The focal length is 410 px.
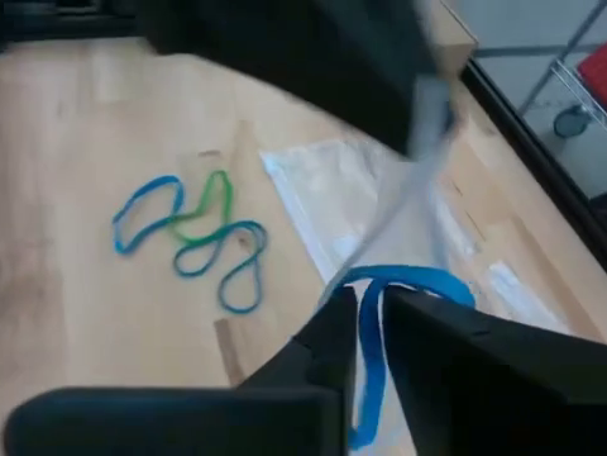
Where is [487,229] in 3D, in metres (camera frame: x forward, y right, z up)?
(0.379, 0.175, -0.002)

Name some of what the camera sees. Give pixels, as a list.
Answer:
- blue band (371,332)

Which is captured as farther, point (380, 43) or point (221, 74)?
point (221, 74)

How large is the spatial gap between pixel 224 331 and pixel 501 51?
2.19 metres

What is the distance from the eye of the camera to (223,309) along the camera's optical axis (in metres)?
0.30

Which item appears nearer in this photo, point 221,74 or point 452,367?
point 452,367

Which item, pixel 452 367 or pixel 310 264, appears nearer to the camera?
pixel 452 367

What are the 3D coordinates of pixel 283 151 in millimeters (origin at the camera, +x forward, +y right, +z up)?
(391, -18, 72)

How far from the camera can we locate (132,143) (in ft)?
1.21

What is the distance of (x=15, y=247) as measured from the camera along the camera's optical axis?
0.30 m

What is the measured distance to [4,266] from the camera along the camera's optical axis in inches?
11.55

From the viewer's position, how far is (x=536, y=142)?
1.429 feet

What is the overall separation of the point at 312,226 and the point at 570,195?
0.27 m

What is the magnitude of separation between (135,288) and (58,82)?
0.23 metres

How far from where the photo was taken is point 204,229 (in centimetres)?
33.3

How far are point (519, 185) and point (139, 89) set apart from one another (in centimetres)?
39.6

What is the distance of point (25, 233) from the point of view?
0.31 m

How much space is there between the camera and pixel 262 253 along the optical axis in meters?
0.33
